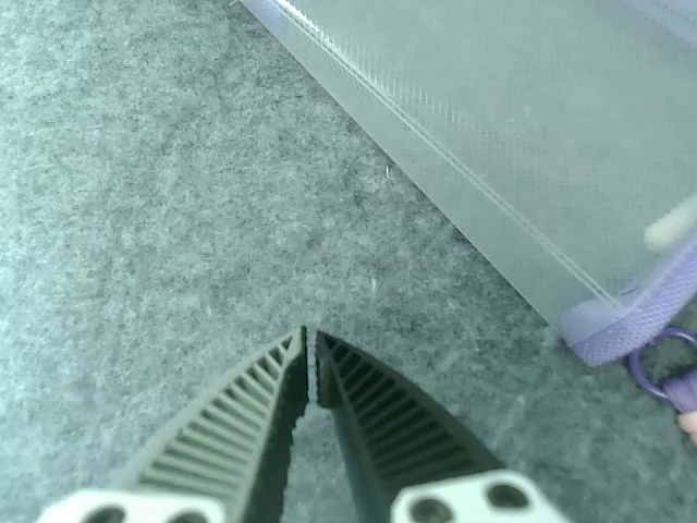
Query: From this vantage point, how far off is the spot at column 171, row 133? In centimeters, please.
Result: 19.6
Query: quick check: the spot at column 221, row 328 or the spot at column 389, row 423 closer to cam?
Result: spot at column 389, row 423
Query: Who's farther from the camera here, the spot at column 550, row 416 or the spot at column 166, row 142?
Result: spot at column 166, row 142
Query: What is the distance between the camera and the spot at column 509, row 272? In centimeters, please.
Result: 16.7
